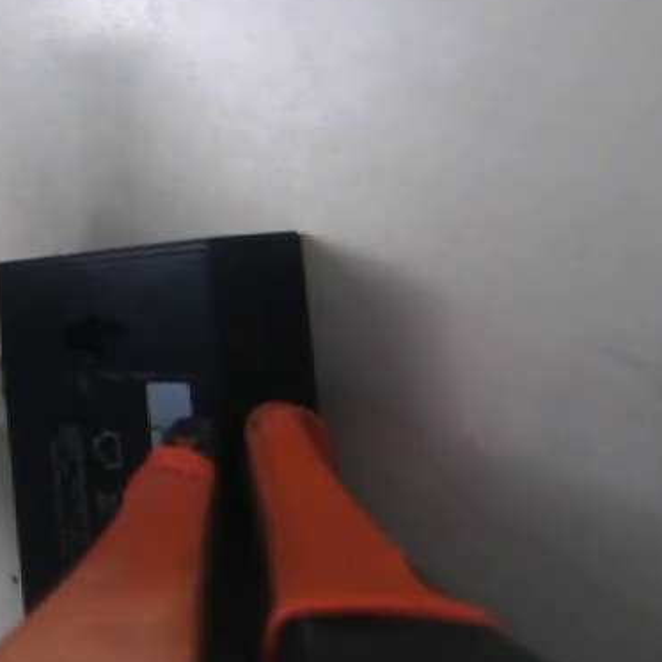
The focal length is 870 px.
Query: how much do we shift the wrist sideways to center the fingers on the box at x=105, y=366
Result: 1.9 centimetres left.
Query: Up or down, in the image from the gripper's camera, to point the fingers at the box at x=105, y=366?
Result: Up.
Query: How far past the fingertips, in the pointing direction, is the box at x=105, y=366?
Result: ~1.2 centimetres.
